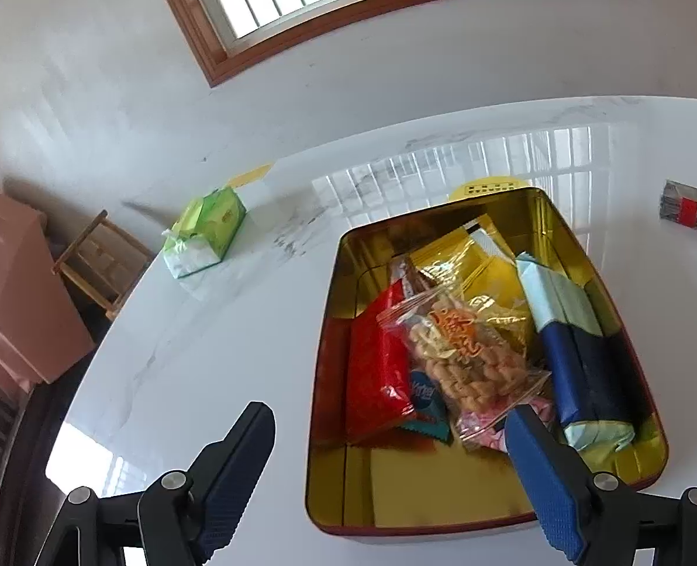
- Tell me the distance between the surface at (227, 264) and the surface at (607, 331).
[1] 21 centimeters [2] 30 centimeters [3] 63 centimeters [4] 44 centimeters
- [4] 44 centimeters
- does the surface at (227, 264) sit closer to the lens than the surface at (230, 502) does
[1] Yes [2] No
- [2] No
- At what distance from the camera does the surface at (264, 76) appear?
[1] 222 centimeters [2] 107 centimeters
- [2] 107 centimeters
